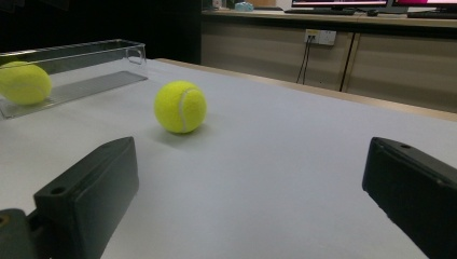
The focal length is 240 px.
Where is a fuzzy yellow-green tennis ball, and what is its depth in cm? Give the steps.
Position in the image: (26, 84)
Edges: (25, 63), (25, 104)
Apparent size = 104 − 63 = 41 px
Physical size ≈ 6.0 cm
Depth = focal length × physical size / apparent size = 240 × 6.0 / 41 = 35.1 cm
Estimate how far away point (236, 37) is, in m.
1.677
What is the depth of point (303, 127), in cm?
31.6
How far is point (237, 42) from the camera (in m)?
1.690
